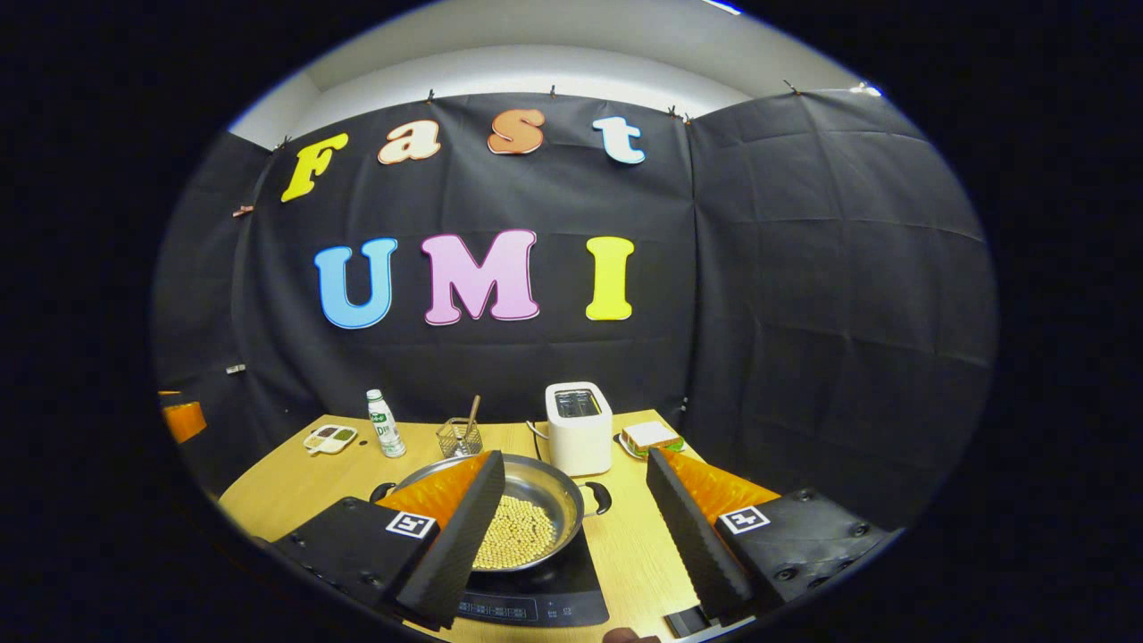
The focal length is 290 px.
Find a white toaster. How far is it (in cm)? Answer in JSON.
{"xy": [579, 427], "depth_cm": 50.8}
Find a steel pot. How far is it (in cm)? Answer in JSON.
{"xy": [522, 518], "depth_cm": 34.5}
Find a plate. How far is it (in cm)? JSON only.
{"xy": [628, 448], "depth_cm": 61.3}
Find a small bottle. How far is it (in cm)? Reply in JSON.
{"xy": [386, 424], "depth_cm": 54.8}
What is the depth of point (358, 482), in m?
0.42
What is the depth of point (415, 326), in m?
0.84
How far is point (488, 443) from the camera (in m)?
0.68
